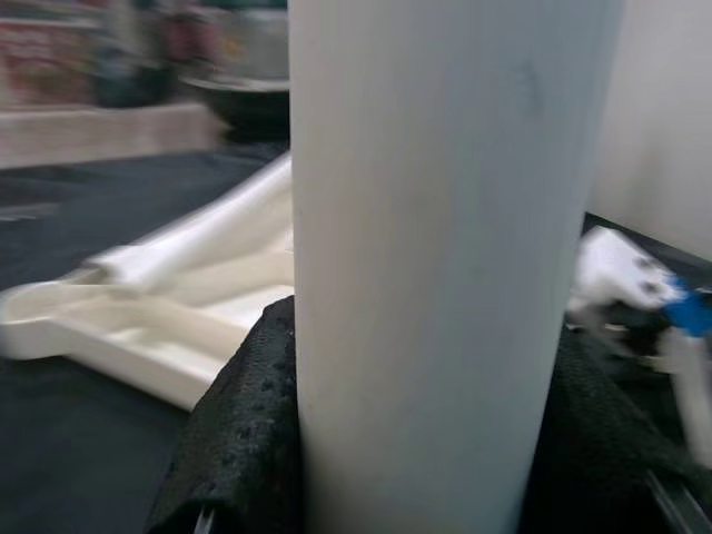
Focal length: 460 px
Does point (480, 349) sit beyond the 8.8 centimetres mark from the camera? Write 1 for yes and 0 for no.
0
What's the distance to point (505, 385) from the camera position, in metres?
0.055 metres
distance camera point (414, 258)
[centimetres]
5.3 centimetres
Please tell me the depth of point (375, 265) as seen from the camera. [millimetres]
53 millimetres
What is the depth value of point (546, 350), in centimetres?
5.7 centimetres
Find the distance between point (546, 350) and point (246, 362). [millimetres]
41 millimetres
